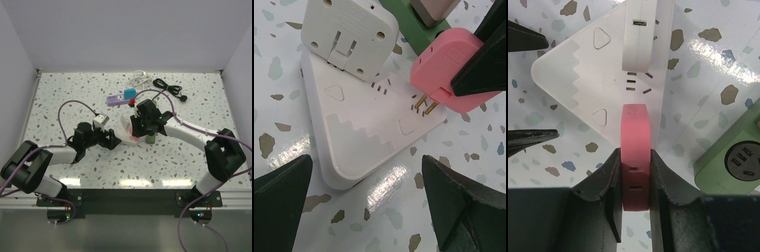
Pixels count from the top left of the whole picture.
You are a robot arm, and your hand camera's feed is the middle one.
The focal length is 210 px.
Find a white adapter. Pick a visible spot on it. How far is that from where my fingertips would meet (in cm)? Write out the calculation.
Where the fingertips would meet: at (366, 159), depth ≈ 14.8 cm
White adapter: at (347, 31), depth ≈ 14.5 cm
Ahead = object depth - fingertip depth = 14.5 - 14.8 = -0.3 cm
Right of the fingertips ≈ -1.3 cm
Down from the fingertips ≈ -8.9 cm
Distance = √(ahead² + right² + down²) = √((-0.3)² + (-1.3)² + (-8.9)²) = 9.0 cm
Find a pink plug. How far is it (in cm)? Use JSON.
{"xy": [449, 66], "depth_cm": 15.0}
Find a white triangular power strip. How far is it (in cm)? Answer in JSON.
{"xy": [358, 128], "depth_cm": 15.8}
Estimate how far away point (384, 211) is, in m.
0.191
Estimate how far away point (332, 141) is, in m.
0.145
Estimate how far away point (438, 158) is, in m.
0.230
